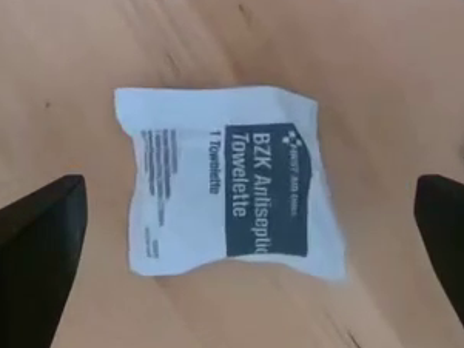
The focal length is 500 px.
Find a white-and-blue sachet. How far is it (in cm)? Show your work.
Location: (232, 202)
Edge pixels: (135, 185), (325, 182)
Size in pixels = √((325 − 135)² + (185 − 182)²) = 190 px
Actual size ≈ 4.9 cm
Distance from the camera = focal length × actual size ÷ size in pixels = 500 × 4.9 ÷ 190 = 12.9 cm
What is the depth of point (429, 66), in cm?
12.9
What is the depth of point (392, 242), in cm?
13.6
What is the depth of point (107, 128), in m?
0.129
